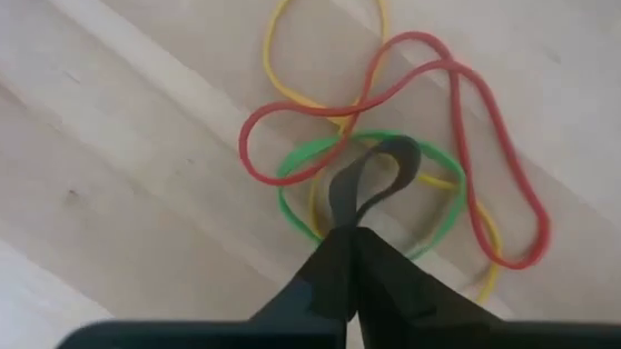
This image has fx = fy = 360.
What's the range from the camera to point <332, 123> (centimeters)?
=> 12.6
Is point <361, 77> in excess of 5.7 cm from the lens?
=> yes
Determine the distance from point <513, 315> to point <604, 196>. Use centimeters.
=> 5.4
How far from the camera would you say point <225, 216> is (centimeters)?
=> 13.2
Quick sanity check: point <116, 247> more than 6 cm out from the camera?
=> yes
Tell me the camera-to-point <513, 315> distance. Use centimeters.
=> 13.6
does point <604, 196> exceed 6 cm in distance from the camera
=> yes
